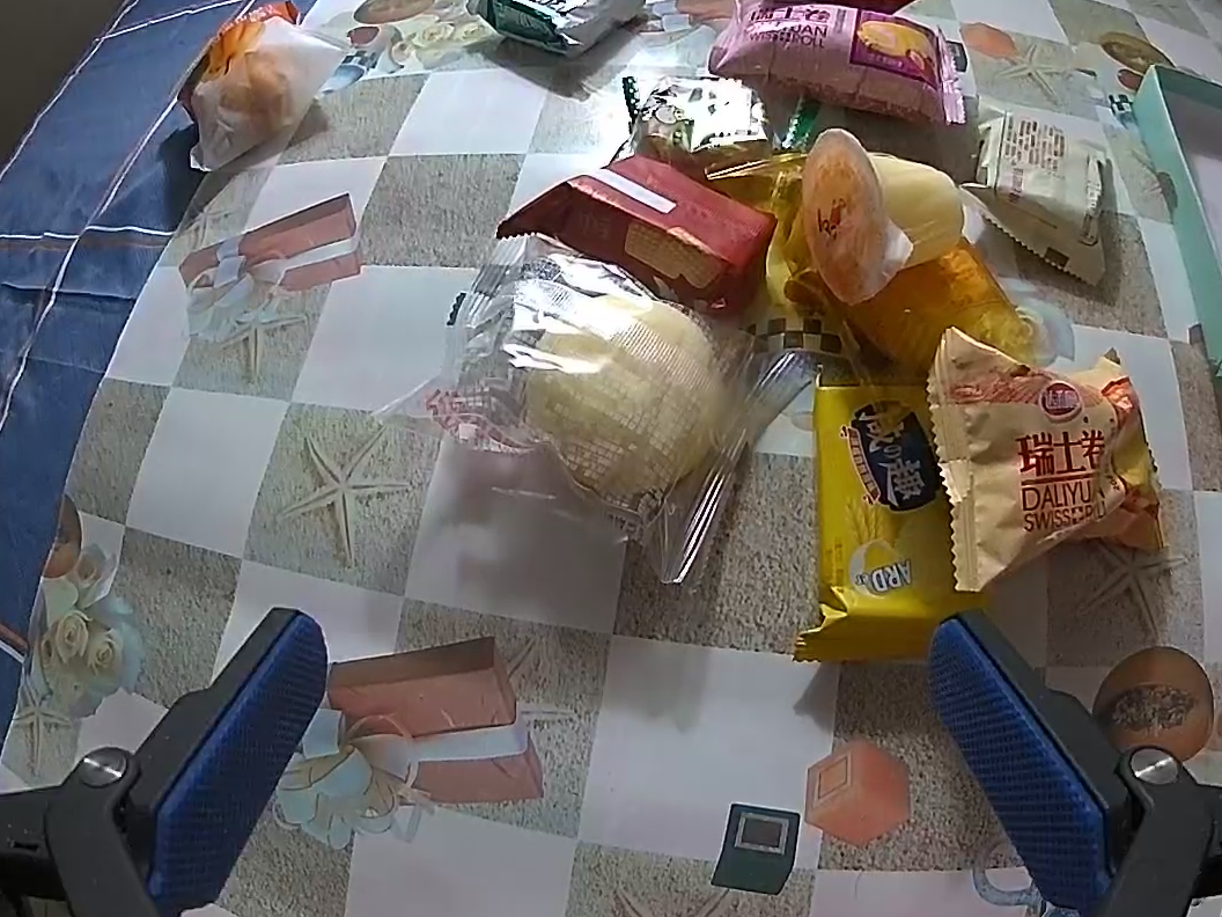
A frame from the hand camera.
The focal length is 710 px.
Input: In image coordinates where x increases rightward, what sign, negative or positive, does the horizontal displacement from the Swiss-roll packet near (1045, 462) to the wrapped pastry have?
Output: negative
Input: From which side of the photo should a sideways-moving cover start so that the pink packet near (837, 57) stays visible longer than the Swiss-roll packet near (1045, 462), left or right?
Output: right
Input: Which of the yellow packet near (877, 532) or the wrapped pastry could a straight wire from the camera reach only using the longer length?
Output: the wrapped pastry
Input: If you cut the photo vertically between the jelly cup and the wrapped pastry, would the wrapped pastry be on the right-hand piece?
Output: no
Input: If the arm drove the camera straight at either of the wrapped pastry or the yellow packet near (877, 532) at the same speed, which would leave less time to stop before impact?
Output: the yellow packet
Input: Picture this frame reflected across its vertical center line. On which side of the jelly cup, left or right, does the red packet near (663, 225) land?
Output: right
